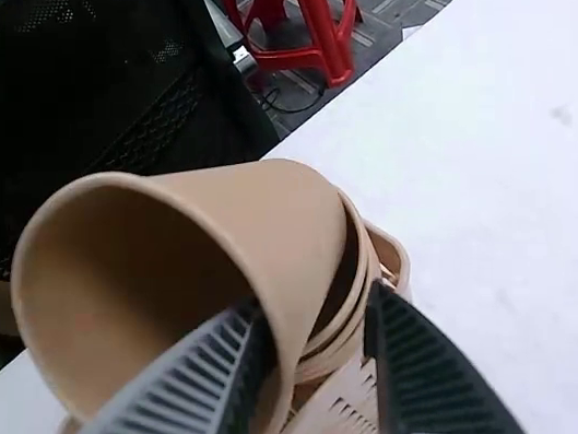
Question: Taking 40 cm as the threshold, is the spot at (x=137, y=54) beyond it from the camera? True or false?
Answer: true

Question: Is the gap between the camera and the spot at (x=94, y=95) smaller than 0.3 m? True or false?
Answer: false

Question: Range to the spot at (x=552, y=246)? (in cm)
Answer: 32.9

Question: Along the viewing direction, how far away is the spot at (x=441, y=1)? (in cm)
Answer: 152.3

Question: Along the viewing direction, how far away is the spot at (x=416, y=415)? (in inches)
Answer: 3.5

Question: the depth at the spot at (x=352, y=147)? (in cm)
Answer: 42.0

